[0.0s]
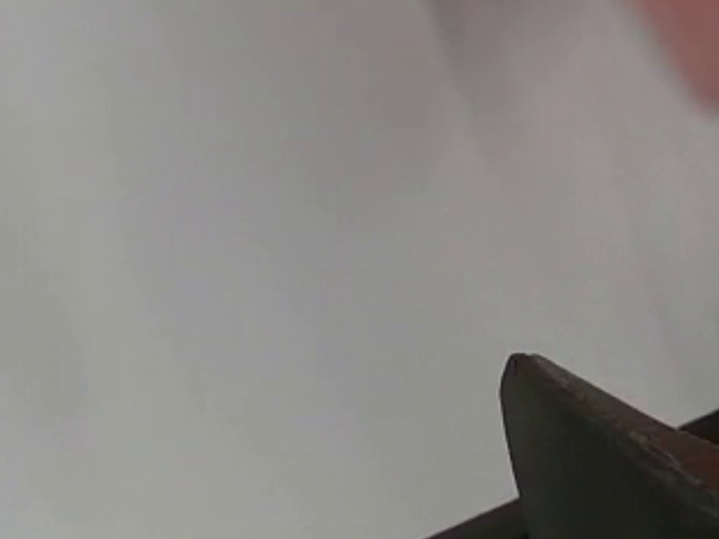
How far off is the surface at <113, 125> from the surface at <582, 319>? 30.2 cm
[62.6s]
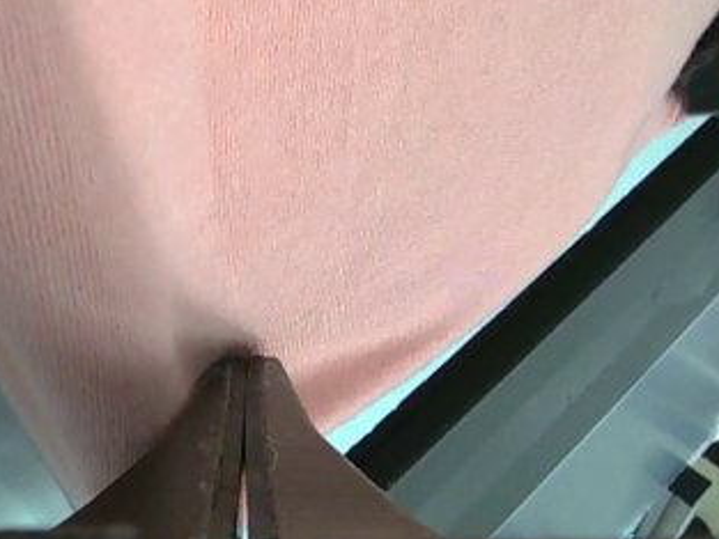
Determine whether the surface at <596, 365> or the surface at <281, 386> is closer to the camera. the surface at <281, 386>
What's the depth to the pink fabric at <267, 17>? 10.5 cm
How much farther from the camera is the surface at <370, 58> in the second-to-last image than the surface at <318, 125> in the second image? 39.0 cm
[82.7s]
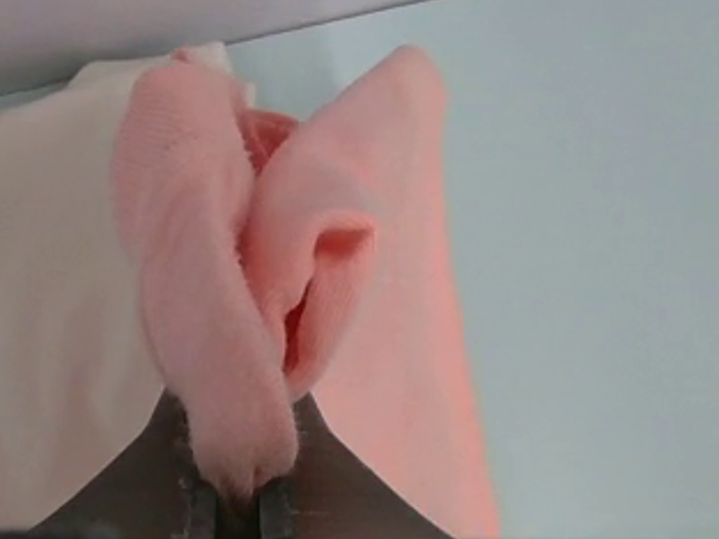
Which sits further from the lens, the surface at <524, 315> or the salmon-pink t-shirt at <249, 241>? the surface at <524, 315>
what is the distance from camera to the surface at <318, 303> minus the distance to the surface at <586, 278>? -27.1 cm
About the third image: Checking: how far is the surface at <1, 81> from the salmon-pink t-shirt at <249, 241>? 28.4 cm
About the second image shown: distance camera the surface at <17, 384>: 11.0 cm
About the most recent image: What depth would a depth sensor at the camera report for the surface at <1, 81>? 36.3 cm
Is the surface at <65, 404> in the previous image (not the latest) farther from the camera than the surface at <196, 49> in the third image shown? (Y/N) N
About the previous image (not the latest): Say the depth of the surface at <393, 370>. 18.0 cm
